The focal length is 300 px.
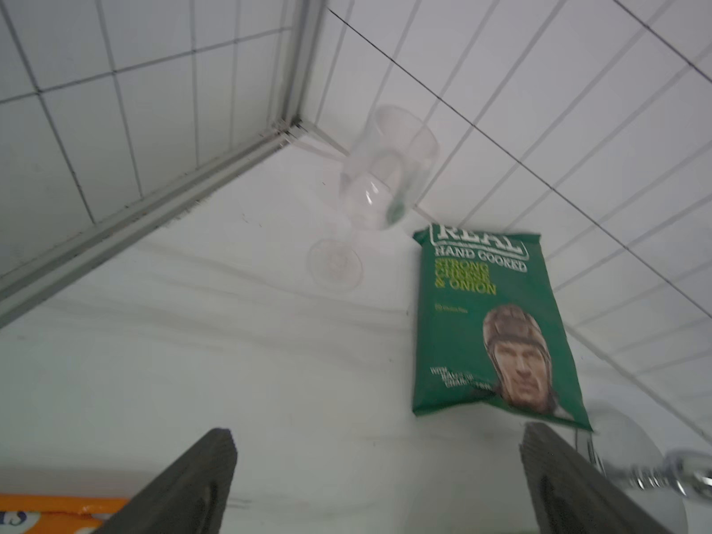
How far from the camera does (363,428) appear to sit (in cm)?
27.9

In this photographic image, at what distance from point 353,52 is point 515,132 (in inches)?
9.27

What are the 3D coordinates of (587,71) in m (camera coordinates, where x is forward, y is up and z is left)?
(0.312, 0.195, -0.246)

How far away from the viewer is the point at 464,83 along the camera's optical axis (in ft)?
1.19

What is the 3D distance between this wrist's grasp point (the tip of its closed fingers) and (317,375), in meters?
0.20

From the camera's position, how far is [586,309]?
17.51 inches

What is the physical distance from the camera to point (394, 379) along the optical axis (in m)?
0.32

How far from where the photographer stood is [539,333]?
1.074 feet

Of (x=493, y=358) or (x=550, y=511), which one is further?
(x=493, y=358)

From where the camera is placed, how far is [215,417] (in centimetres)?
24.0

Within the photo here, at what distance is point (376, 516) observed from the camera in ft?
0.82

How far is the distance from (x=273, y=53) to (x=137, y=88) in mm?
181

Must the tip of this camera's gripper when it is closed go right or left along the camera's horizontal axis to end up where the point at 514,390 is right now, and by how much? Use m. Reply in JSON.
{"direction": "right", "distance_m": 0.149}

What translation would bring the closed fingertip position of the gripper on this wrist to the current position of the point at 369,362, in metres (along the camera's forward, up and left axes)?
(0.220, -0.044, -0.012)

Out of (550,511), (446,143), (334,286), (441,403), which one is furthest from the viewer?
(446,143)

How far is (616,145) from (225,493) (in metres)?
0.46

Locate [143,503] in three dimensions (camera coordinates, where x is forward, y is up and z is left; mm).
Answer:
(63, -46, 44)

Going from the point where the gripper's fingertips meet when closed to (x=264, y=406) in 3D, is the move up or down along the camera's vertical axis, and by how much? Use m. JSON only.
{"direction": "down", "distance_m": 0.061}

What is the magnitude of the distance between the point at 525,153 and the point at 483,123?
64 mm

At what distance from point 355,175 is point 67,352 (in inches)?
13.64

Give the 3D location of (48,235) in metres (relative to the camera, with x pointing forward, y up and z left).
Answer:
(0.265, 0.025, 0.266)

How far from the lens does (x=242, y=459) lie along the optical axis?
0.23m

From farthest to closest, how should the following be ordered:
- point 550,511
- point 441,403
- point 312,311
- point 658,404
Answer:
1. point 658,404
2. point 312,311
3. point 441,403
4. point 550,511

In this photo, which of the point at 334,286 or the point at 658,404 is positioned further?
the point at 658,404

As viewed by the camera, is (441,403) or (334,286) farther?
(334,286)

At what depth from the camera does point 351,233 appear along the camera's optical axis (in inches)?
15.68

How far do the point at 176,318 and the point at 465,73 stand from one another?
39.9cm
